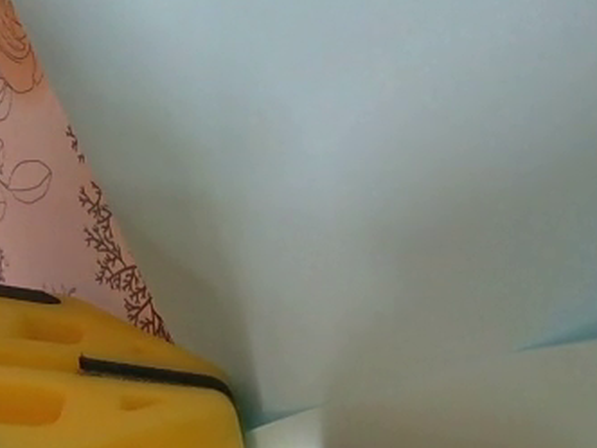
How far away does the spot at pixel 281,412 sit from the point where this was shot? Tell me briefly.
Roughly 0.10 m.
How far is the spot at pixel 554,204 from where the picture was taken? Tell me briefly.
I'd estimate 0.06 m.
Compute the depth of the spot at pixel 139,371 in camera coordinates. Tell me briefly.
0.10 m.
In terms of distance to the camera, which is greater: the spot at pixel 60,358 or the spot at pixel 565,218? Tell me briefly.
The spot at pixel 60,358 lies farther out.
